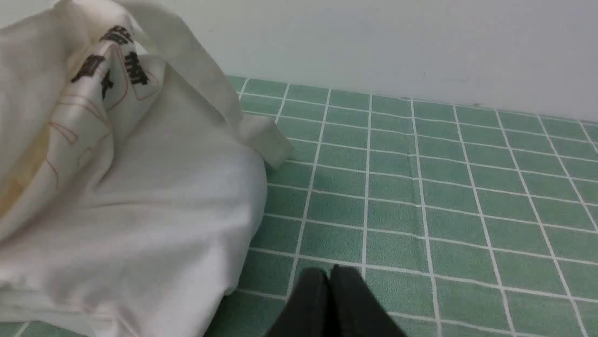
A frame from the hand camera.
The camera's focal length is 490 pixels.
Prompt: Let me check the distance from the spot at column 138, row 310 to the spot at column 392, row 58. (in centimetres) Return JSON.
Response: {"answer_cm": 39}

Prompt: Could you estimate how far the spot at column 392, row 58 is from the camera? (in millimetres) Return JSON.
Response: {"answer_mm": 539}

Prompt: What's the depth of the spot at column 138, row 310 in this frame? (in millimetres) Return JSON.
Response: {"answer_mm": 254}

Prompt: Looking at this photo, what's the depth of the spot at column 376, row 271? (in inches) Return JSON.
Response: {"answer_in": 13}

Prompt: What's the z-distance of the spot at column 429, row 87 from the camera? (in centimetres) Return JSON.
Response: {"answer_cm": 55}

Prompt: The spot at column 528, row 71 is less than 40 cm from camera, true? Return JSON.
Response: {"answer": false}

